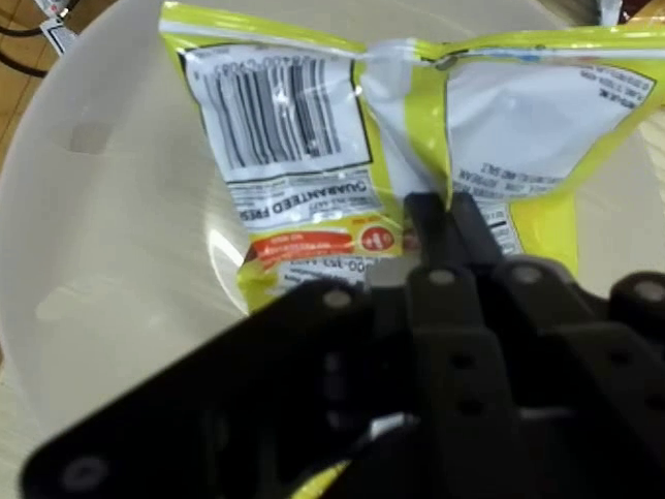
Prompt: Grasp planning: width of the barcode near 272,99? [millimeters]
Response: The real width of the barcode near 272,99 is roughly 26 millimeters.

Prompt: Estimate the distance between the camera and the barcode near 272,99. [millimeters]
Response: The barcode near 272,99 has a depth from the camera of 169 millimeters.

